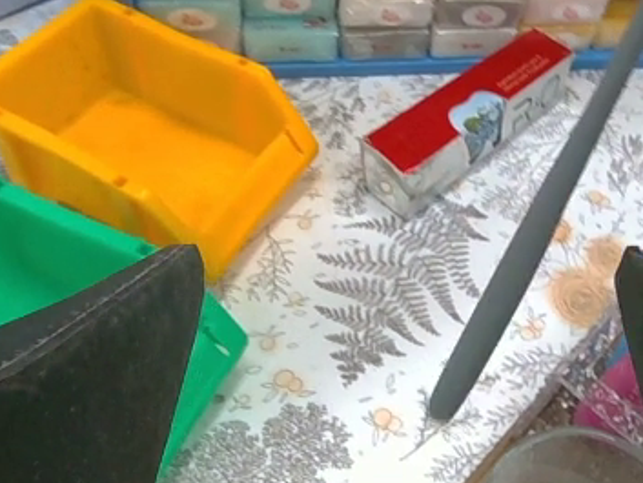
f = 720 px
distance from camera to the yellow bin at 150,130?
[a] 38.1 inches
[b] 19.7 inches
[b]
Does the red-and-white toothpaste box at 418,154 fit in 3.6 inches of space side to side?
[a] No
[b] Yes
[b]
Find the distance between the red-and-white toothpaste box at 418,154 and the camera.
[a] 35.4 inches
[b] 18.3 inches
[b]
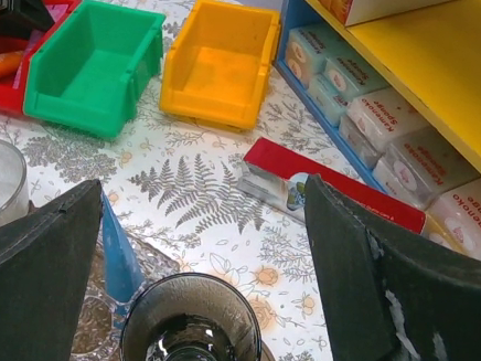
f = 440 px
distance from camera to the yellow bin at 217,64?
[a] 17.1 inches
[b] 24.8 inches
[b]
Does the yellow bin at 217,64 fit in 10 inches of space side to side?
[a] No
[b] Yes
[b]
